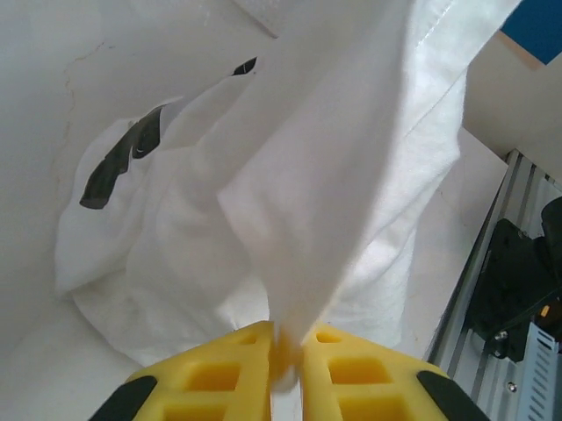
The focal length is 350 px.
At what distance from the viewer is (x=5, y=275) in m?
0.244

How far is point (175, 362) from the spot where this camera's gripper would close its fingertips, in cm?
3.4

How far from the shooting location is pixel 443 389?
58mm

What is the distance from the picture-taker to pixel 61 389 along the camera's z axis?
8.72 inches

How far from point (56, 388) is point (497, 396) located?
1.254 ft

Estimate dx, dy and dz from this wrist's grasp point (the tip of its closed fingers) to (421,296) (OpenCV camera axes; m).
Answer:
(0.148, 0.058, 0.272)

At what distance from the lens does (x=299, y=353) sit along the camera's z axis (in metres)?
0.078

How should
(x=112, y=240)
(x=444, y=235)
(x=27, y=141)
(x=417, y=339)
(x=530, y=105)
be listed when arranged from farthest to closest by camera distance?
(x=530, y=105)
(x=444, y=235)
(x=417, y=339)
(x=27, y=141)
(x=112, y=240)

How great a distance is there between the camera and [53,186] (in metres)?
0.289

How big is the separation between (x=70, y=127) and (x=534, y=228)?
61.6 cm

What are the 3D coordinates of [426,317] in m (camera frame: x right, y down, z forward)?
(0.149, 0.110, 0.354)

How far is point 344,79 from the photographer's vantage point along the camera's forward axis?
0.262 feet

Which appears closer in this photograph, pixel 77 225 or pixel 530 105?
pixel 77 225

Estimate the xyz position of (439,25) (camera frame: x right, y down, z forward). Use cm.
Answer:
(3.3, -3.8, 7.1)

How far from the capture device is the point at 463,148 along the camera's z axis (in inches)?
21.93

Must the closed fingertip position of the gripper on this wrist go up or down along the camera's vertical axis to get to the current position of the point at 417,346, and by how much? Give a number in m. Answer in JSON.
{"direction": "down", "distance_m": 0.097}

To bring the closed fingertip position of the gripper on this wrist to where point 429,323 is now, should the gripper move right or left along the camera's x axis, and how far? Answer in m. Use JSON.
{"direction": "right", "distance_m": 0.150}

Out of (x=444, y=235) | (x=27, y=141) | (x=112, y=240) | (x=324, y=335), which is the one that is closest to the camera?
(x=324, y=335)

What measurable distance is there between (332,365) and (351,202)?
3.4 cm

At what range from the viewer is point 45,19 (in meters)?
0.380

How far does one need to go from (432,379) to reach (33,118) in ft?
1.236

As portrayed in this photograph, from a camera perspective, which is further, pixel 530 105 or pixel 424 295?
pixel 530 105

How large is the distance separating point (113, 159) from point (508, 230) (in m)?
0.490

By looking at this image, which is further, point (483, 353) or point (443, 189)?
point (443, 189)

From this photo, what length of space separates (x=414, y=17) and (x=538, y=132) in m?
0.674

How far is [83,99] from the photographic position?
1.132 ft

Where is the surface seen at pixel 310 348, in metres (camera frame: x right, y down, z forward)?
(0.006, 0.030, 0.074)
